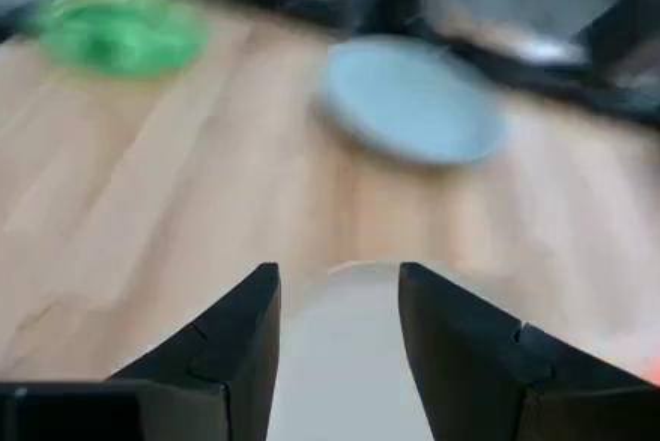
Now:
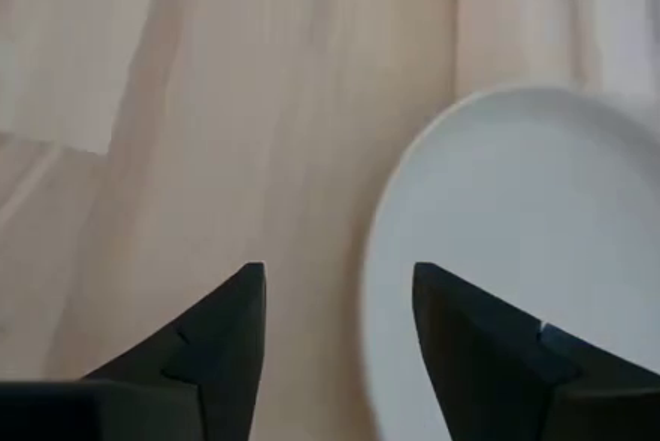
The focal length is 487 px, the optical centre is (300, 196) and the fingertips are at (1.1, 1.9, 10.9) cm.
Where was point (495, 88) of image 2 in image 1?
[379, 259]
